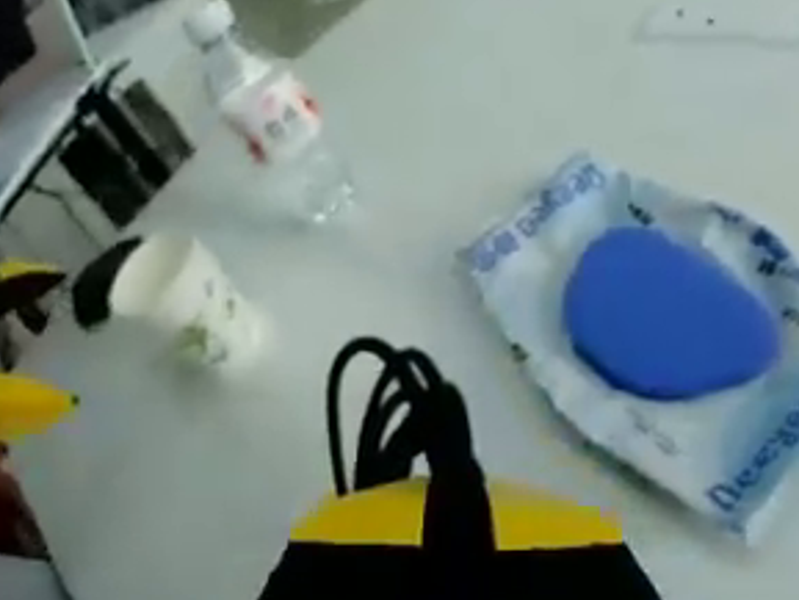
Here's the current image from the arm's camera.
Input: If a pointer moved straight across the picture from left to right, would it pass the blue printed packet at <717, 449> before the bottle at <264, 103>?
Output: no
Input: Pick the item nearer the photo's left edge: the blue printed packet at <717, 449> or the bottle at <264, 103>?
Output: the bottle
